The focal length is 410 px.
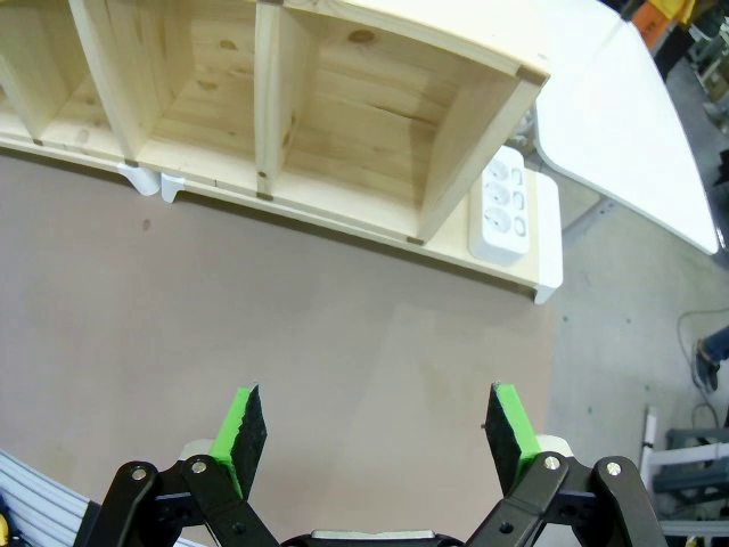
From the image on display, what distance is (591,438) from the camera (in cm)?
145.1

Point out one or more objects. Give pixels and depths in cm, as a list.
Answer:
- white power strip (504, 205): 50.9 cm
- white side table (615, 103): 87.6 cm

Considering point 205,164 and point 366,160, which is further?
point 366,160

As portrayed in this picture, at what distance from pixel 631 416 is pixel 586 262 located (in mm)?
758

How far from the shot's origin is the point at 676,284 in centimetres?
190.7

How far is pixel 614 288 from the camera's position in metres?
1.761

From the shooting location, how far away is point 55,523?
1.409ft

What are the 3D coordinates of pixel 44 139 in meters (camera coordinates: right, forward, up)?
(-0.454, 0.433, 0.203)

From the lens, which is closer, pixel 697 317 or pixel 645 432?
pixel 645 432

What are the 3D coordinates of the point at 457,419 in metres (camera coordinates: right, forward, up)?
(0.115, 0.489, -0.172)

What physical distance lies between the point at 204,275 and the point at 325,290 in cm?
15.3

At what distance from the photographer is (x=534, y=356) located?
54.3 cm

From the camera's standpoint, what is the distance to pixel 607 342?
1640 mm

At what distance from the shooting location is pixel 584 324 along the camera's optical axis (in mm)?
1643

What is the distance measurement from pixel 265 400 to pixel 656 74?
155.6cm

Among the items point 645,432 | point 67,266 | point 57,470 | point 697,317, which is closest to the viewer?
point 57,470

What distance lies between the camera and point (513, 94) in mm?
271

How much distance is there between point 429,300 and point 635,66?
3.900ft
